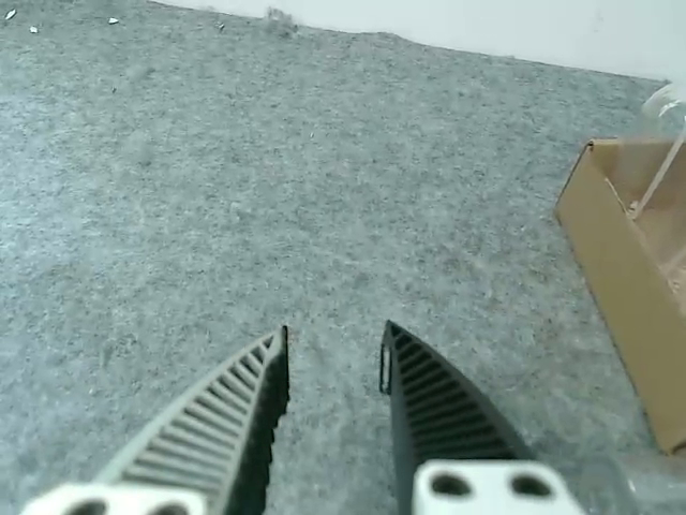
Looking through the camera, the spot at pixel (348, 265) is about 28.8 centimetres away.
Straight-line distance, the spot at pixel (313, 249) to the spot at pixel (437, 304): 8.1 centimetres.
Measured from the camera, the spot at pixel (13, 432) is 22.4 centimetres away.
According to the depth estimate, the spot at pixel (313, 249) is 29.5 centimetres from the camera.
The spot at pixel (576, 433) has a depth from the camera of 23.8 centimetres.
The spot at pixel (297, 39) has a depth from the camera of 44.9 centimetres.
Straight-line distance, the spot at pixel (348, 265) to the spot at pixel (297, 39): 26.7 centimetres.
